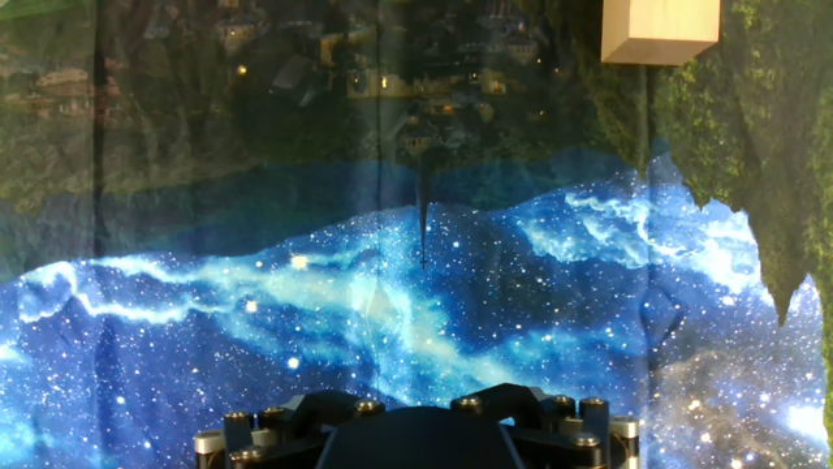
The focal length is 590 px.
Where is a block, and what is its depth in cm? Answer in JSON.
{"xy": [657, 31], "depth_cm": 38.3}
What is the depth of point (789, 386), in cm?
44.7
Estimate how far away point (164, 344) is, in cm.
44.1
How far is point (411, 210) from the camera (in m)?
0.441
